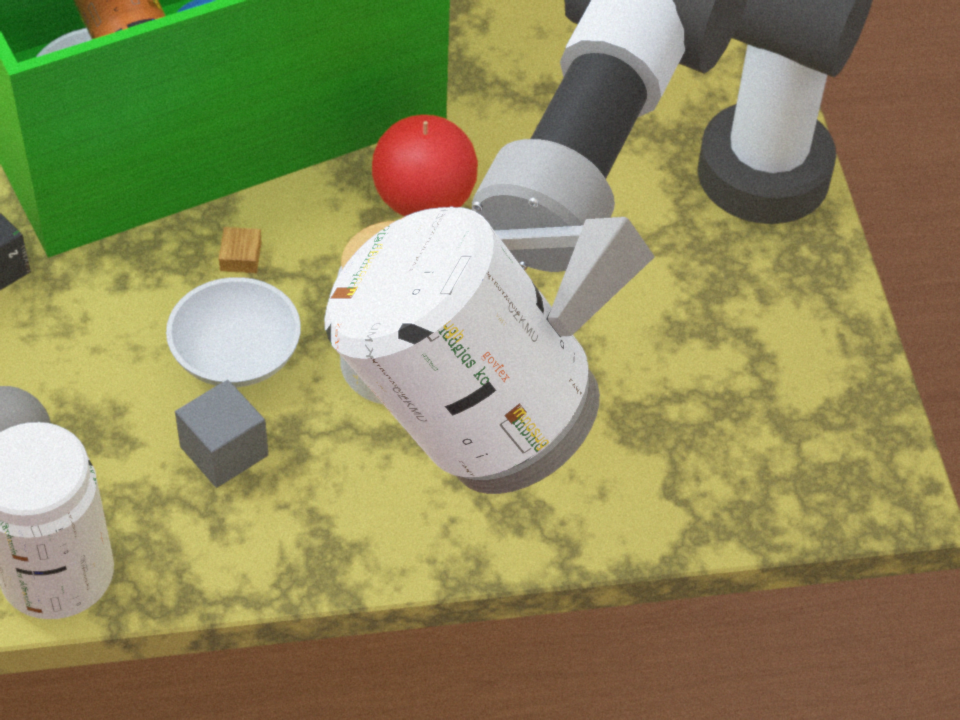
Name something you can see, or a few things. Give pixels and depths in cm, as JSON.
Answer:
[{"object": "cube", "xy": [222, 433], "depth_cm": 122.9}, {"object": "block", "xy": [240, 250], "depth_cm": 135.2}]

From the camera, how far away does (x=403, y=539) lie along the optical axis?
4.048 ft

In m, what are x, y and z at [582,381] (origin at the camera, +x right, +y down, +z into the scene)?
(0.047, 0.010, 0.925)

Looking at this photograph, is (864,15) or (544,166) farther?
(864,15)

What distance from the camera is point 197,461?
125.4 centimetres

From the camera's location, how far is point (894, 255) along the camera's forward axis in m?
2.25

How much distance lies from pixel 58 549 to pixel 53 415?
0.17 m

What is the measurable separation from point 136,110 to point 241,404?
0.685 ft

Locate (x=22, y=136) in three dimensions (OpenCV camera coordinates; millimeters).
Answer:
(-286, -140, 1268)

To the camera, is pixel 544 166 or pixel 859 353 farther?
pixel 859 353

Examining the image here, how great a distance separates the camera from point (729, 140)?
4.592 ft

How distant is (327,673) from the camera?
1.91 meters

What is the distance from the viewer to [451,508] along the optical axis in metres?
1.25

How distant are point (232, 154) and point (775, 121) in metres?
0.36

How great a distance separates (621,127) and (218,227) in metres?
0.47

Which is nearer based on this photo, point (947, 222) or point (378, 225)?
point (378, 225)

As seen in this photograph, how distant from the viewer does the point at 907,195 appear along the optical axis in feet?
7.57

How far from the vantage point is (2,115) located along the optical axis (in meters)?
1.32
